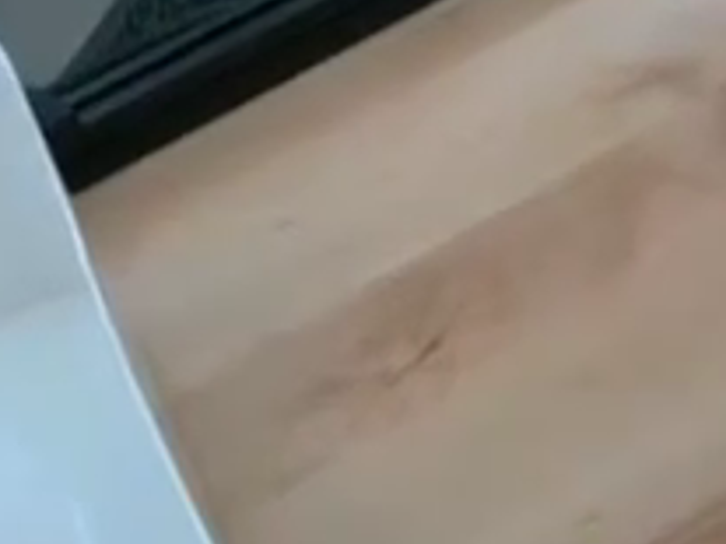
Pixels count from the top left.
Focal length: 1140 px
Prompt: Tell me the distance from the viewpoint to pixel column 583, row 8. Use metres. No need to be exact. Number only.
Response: 0.36

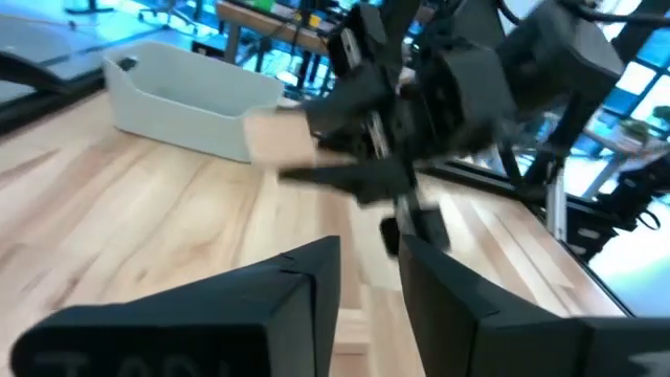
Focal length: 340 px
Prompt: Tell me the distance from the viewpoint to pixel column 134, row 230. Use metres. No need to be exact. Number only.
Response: 0.28

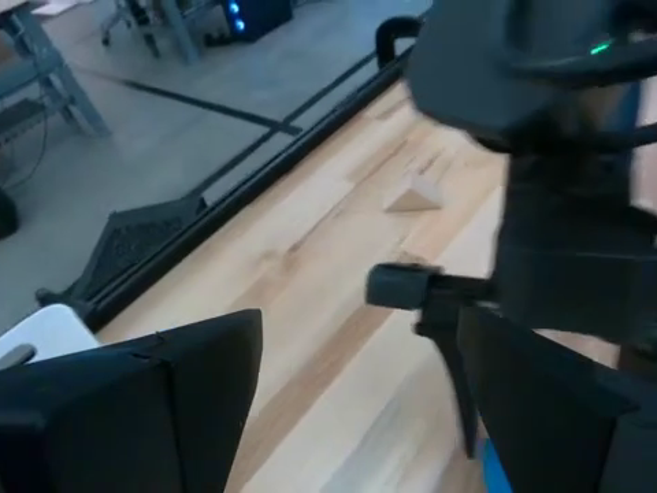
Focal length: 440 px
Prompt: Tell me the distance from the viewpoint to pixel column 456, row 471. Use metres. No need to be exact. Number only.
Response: 0.27

